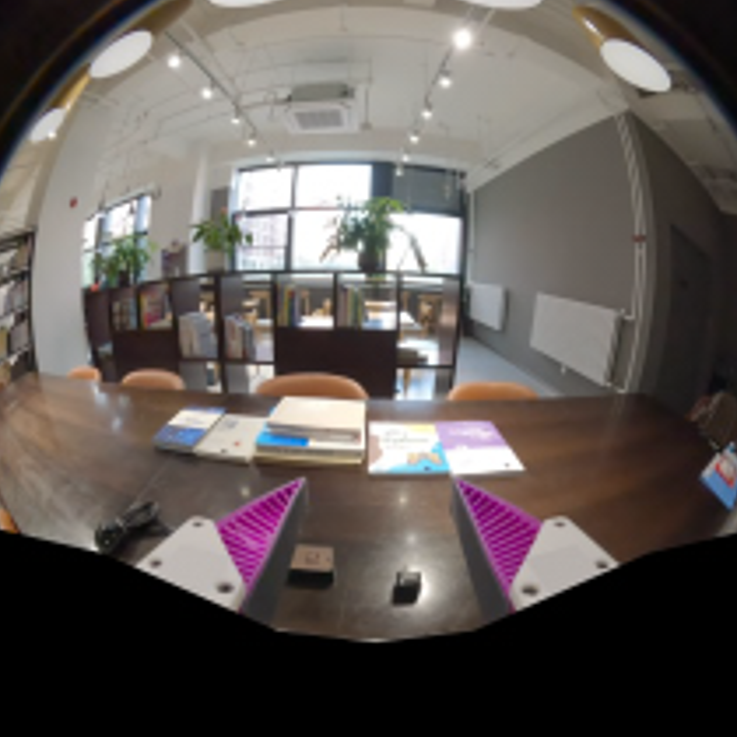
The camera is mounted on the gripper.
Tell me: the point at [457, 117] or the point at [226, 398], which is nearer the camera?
Looks like the point at [226, 398].

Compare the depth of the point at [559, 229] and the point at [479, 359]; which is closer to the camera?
I'd say the point at [559, 229].

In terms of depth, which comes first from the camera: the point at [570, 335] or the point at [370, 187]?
The point at [570, 335] is closer.

